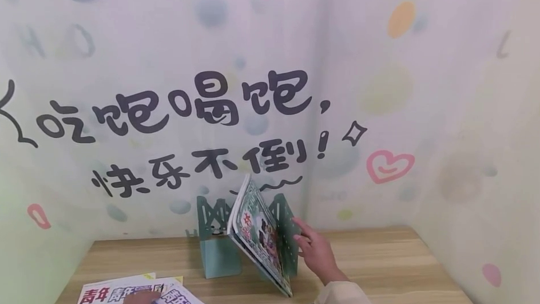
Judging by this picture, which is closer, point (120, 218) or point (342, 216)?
point (120, 218)

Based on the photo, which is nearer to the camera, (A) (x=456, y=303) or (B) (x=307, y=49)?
(B) (x=307, y=49)

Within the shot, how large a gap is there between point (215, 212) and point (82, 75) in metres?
0.484

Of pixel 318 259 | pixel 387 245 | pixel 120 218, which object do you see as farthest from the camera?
pixel 387 245

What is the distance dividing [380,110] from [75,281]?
2.988ft

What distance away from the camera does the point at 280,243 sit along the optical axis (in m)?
0.775

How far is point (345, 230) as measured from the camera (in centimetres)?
89.7

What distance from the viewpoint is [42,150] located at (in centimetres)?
56.7

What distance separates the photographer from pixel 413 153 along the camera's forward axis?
75.6 centimetres

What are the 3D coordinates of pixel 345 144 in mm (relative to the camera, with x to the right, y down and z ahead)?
(193, -20, 721)

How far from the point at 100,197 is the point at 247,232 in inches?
17.28

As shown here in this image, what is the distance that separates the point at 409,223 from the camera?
0.882m

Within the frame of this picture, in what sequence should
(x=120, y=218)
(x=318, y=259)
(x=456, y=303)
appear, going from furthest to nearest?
(x=120, y=218), (x=456, y=303), (x=318, y=259)

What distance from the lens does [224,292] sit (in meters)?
0.652

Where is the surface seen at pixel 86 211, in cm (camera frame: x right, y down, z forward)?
(-50.4, 17.9, 70.0)

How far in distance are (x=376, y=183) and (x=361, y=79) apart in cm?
34.0

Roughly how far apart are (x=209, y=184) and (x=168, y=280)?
0.300 metres

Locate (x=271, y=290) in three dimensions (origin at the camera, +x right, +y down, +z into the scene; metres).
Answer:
(0.003, 0.385, 0.664)

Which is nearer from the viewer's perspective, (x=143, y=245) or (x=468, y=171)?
(x=468, y=171)

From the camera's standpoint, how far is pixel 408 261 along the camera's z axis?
2.554ft

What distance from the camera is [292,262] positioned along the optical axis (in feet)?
2.406

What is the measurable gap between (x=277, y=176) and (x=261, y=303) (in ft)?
1.133

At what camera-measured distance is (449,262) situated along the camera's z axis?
2.403ft
